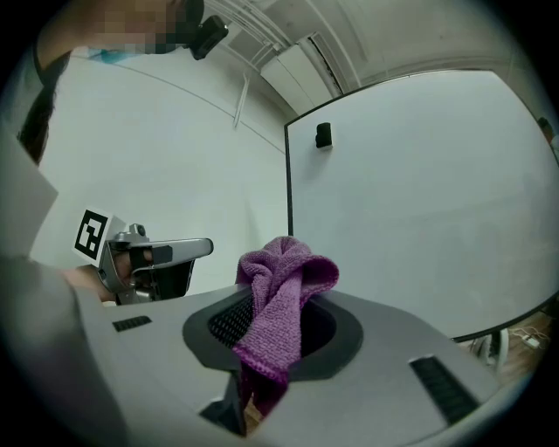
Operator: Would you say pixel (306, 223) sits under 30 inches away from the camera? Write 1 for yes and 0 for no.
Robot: 1
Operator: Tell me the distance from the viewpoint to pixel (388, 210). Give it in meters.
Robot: 0.279 meters
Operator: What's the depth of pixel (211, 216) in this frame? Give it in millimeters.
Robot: 677 millimeters
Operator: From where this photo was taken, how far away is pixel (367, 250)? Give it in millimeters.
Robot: 297 millimeters
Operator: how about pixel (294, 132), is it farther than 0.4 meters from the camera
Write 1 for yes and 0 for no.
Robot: 1
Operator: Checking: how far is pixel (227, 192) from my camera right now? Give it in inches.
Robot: 30.6 inches
